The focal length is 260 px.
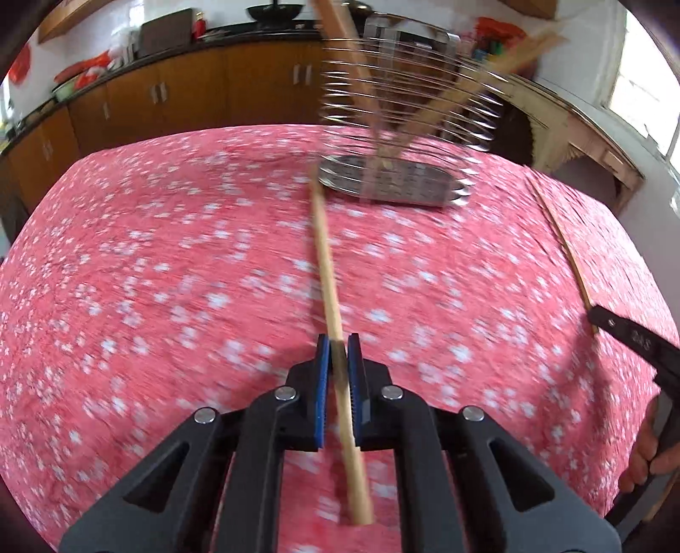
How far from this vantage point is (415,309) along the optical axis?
0.147 meters

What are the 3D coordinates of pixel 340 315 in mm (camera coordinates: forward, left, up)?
(139, -1, -21)

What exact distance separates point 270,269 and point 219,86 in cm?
129.4

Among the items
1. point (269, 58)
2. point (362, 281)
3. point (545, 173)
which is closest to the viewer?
point (362, 281)

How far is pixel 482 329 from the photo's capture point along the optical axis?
0.143 meters

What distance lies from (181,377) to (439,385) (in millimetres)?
130

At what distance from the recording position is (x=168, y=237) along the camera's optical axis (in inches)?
6.23

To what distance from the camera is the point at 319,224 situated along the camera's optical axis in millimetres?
175

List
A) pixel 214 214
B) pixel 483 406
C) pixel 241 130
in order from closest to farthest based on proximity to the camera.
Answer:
pixel 483 406 < pixel 214 214 < pixel 241 130

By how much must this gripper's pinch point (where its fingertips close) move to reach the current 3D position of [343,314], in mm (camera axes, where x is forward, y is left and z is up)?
(9, -2, 15)

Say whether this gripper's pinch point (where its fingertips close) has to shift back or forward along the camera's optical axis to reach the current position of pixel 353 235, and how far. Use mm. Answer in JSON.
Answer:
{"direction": "forward", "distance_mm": 47}

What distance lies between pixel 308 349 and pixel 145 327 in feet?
0.313

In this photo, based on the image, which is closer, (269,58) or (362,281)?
(362,281)

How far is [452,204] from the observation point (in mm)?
213

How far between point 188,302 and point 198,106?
1351 mm

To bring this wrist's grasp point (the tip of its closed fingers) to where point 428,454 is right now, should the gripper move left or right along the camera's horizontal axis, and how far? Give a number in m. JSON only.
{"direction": "right", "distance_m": 0.021}

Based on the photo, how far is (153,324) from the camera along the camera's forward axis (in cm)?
11.9

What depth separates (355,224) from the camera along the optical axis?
184 mm

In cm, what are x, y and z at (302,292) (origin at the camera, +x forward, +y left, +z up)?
(14.5, 2.0, -0.9)

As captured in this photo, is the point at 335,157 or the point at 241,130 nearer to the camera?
the point at 335,157

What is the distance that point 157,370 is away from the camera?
10.5 centimetres

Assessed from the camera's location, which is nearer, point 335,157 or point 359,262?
point 359,262

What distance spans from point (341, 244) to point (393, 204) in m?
0.066

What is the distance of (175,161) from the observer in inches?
8.76

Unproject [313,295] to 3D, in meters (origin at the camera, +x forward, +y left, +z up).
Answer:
(0.145, 0.015, -0.010)

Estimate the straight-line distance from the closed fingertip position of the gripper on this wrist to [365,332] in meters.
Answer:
0.015

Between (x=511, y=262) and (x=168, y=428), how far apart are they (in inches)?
10.09
